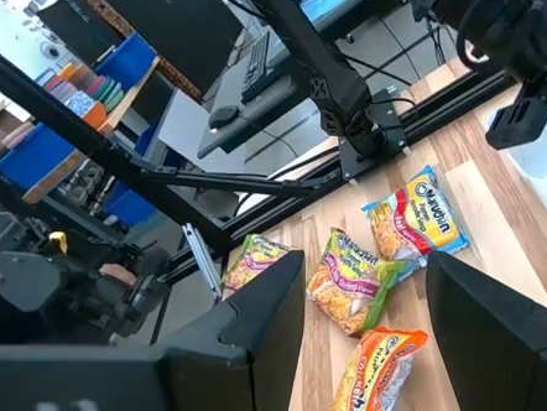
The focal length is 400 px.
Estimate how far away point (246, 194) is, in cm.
87.0
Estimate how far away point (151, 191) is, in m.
0.701
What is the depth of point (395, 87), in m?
0.795
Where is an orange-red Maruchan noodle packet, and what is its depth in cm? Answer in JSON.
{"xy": [379, 365], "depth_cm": 37.8}
